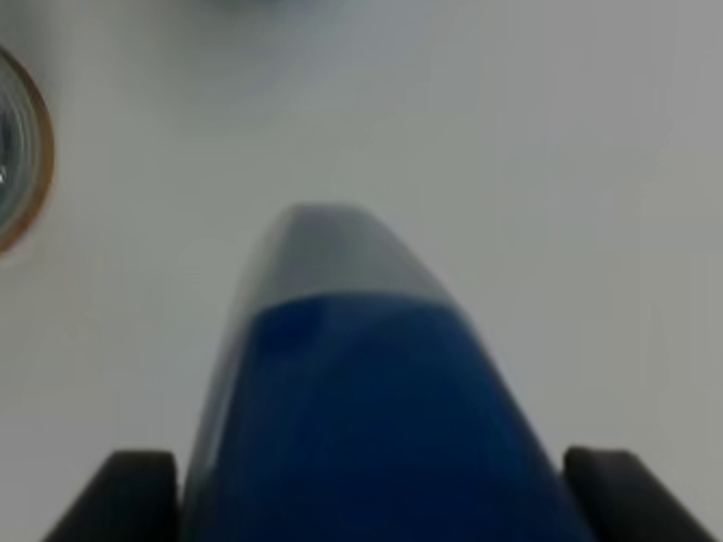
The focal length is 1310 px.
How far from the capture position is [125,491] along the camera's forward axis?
0.106 meters

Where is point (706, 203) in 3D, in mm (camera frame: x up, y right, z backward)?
(24, 121, -463)

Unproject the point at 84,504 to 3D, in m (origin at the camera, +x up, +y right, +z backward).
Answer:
(-0.018, -0.022, -0.104)

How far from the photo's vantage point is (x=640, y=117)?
1.498 ft

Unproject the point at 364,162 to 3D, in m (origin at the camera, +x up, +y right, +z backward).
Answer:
(0.036, 0.001, -0.432)

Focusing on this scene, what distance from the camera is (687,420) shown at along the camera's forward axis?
1.512 ft

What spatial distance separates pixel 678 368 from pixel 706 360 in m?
0.011

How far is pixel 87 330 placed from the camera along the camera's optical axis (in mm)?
411

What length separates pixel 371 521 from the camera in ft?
0.314

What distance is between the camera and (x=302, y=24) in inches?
16.79

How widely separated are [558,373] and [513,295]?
31 mm

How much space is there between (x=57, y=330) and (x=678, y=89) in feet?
0.747

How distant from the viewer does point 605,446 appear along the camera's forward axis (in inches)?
17.86

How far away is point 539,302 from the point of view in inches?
17.62

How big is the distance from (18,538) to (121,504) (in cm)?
32.1

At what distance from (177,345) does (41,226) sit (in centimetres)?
5.6

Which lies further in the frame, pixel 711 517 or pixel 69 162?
pixel 711 517

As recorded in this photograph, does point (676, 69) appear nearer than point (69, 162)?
No

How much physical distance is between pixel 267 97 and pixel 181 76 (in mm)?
29

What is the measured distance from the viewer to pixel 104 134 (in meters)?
0.411
